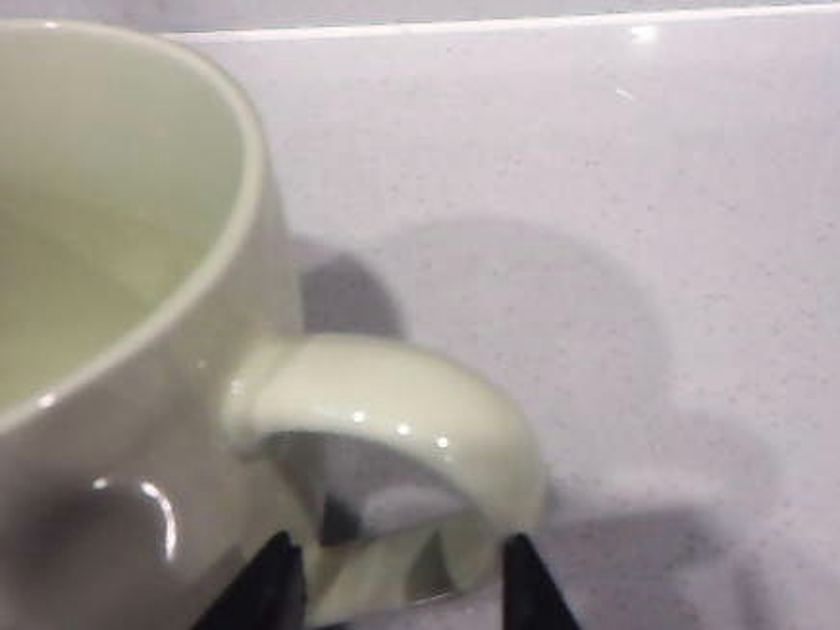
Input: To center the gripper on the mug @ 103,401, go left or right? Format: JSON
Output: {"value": "left"}
